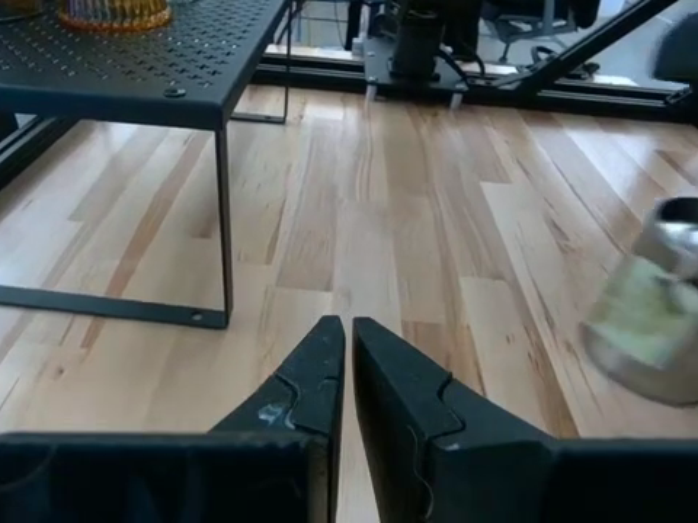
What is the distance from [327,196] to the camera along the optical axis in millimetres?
411

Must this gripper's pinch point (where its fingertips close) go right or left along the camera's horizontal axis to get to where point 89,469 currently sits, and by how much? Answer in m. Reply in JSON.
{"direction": "left", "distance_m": 0.020}

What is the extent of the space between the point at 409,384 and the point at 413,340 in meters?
0.223

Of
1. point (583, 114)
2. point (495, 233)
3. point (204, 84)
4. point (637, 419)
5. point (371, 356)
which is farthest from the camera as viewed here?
point (583, 114)

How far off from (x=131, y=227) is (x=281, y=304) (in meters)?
0.140

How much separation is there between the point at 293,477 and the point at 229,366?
23.6 centimetres

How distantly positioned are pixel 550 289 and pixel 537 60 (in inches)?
16.76

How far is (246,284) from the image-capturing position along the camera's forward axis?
1.023 feet

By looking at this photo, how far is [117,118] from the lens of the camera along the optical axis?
19.9cm

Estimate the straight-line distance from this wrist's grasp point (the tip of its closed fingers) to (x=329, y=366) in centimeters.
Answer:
3.2

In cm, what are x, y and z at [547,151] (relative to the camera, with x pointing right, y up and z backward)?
(21.4, 12.0, -53.2)

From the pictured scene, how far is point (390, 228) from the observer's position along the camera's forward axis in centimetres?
38.3

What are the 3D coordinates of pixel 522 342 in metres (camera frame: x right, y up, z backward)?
(0.107, -0.050, -0.303)

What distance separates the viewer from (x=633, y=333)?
0.274 m

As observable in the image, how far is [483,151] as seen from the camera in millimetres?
516

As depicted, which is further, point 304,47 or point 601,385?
point 304,47

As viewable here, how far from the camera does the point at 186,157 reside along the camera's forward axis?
436mm

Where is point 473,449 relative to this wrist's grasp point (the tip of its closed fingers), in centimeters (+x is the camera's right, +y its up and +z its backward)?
(1.2, 0.1, 6.1)

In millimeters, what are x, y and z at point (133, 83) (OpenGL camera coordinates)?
(-99, 81, -207)

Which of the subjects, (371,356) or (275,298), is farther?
(275,298)

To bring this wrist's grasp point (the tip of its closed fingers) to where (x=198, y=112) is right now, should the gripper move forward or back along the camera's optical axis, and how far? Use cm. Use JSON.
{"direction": "forward", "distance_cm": 8.8}

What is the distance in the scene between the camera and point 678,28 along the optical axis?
0.704 ft

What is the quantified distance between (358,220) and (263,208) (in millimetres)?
78

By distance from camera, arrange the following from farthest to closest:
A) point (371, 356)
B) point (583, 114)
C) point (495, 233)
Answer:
point (583, 114), point (495, 233), point (371, 356)

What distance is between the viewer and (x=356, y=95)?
60.8 centimetres

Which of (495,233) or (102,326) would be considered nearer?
(102,326)

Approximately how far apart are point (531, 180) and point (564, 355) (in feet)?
0.749
